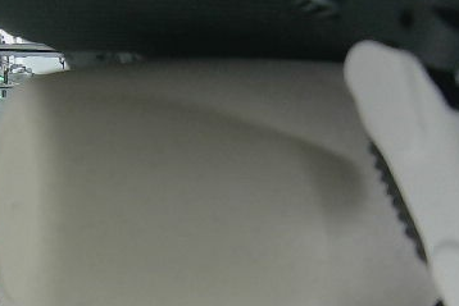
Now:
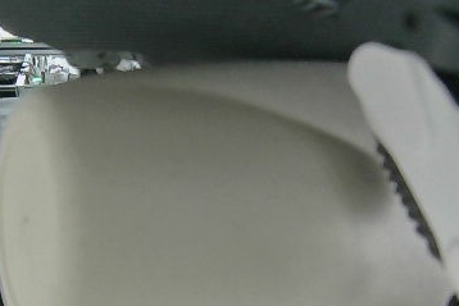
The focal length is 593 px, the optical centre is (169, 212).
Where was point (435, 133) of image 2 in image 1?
moved
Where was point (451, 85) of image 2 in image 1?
on the gripper
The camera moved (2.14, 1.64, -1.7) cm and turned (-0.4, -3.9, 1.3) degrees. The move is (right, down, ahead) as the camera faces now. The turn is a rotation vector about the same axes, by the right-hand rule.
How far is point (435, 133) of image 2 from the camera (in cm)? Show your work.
Match in image 1: it moved, so can't triangulate
Depth by eye: about 8.0 cm
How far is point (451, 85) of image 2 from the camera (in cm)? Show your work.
Match in image 1: it moves with the camera, so can't triangulate
Depth by eye: about 7.7 cm
